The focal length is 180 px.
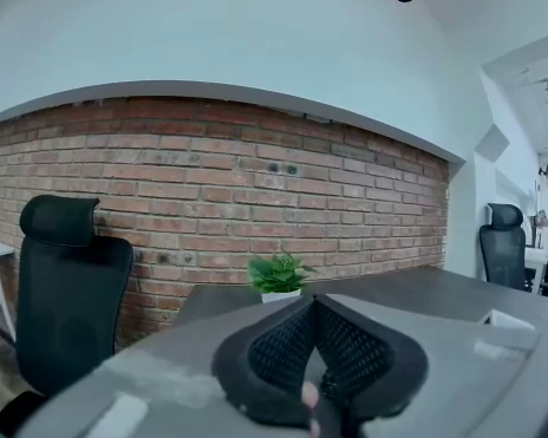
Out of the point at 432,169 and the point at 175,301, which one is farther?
the point at 432,169

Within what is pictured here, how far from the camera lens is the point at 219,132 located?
1.968 ft

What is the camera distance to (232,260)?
2.098 feet

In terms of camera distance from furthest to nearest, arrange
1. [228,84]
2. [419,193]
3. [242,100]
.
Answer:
1. [419,193]
2. [242,100]
3. [228,84]

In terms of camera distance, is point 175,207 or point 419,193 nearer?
point 175,207

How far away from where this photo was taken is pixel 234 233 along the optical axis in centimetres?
63.6

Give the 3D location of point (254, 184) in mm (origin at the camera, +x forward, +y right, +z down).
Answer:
(634, -71, -122)

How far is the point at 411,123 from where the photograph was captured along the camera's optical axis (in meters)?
0.56

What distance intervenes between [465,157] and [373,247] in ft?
2.72

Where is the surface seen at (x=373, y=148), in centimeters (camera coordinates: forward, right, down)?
(68.9, 45.2, -32.4)

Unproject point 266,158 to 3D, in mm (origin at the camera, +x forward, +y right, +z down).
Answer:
(632, -32, -220)

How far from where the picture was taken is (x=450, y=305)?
0.38m

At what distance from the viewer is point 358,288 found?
1.977ft

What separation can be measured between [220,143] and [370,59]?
0.72m

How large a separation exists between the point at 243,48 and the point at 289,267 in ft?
2.30

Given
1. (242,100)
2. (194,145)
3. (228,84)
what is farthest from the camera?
(194,145)

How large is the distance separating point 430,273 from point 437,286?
0.592 ft

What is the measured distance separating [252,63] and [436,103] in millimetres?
935

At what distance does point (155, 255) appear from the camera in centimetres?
59.8

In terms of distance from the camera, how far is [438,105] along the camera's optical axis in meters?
0.57

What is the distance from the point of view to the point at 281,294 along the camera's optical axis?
1.327ft

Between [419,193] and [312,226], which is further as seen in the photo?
[419,193]

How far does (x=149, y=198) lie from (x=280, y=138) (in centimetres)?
52.4
